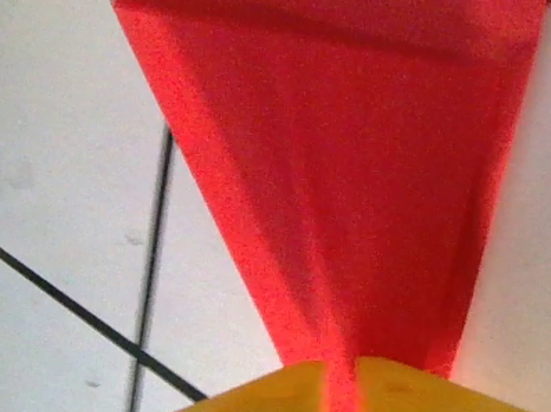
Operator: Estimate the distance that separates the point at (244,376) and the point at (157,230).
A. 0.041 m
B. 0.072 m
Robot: A. 0.041 m
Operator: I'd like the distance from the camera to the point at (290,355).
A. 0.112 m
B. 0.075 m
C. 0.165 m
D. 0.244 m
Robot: A. 0.112 m
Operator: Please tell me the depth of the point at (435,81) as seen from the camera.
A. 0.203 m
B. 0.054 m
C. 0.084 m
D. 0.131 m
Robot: C. 0.084 m
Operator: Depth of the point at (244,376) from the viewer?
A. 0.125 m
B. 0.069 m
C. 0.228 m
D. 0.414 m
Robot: A. 0.125 m
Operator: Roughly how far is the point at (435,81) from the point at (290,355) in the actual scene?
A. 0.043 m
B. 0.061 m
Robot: B. 0.061 m
